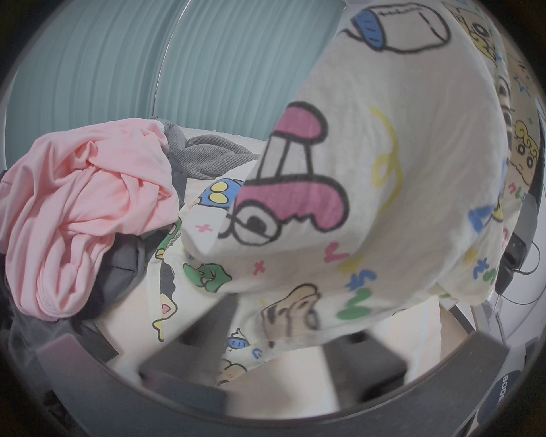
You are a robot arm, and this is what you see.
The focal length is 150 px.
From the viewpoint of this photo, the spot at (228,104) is 112.2 cm away.
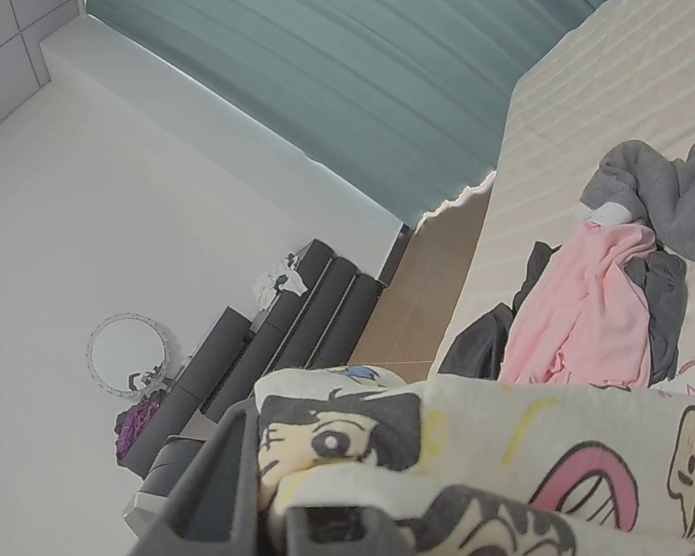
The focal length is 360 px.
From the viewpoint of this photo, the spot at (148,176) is 209.9 cm away.
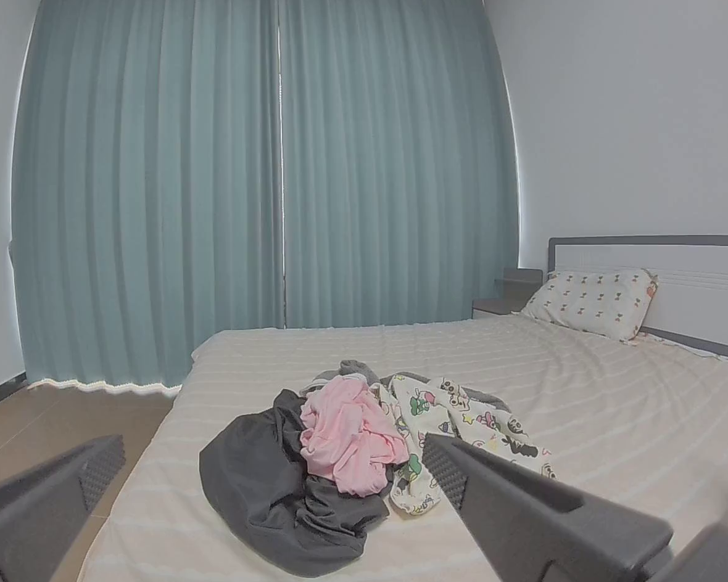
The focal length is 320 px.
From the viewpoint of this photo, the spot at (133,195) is 137.5 cm away.
